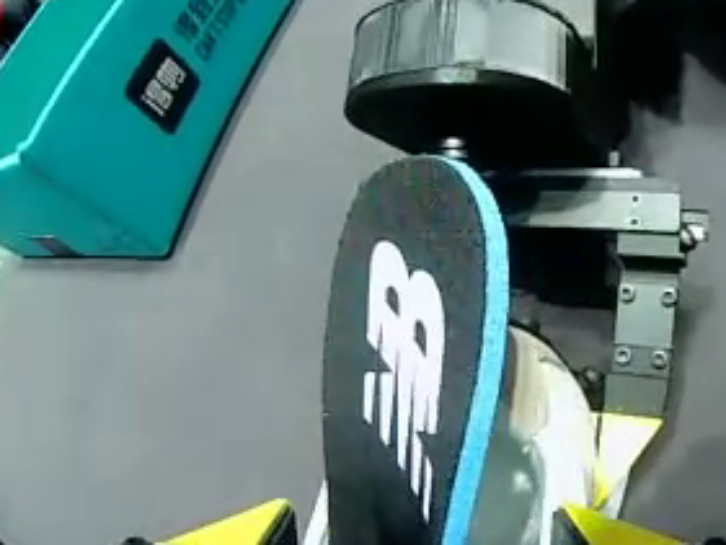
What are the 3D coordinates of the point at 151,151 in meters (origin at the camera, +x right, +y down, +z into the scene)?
(-0.155, -0.088, 0.371)

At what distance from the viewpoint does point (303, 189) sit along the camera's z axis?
1.166ft

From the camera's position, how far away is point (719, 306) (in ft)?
0.666

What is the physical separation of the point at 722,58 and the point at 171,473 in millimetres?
416

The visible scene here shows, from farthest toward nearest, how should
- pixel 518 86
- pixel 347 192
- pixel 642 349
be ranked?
pixel 347 192 > pixel 642 349 > pixel 518 86

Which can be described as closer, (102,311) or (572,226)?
(572,226)

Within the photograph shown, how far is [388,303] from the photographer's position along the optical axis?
0.124 metres

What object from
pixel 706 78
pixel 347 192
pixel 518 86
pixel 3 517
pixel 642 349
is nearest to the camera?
pixel 518 86

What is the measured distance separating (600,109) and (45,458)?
46.0 centimetres

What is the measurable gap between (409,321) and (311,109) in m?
0.305

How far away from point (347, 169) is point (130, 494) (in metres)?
0.257

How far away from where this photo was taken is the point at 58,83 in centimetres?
55.5

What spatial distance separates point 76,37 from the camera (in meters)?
0.565

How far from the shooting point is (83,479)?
0.350 m

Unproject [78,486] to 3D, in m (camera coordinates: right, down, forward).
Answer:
(-0.220, 0.153, 0.349)

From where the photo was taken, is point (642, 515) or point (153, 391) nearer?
point (642, 515)

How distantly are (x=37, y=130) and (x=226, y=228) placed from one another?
15.1 centimetres

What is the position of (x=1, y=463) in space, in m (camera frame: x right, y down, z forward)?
(-0.357, 0.171, 0.419)

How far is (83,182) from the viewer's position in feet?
1.069

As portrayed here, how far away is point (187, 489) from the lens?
0.983 feet

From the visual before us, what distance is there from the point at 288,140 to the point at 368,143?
0.071m

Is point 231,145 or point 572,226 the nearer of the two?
point 572,226

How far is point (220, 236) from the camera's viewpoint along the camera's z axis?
375 millimetres
